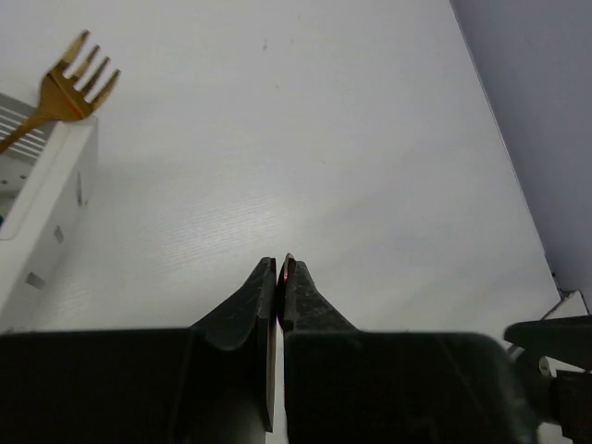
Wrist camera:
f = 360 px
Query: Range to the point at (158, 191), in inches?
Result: 13.4 inches.
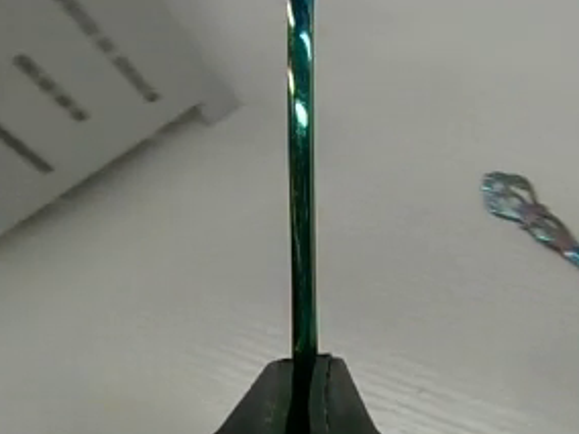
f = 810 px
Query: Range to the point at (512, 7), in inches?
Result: 15.2 inches.
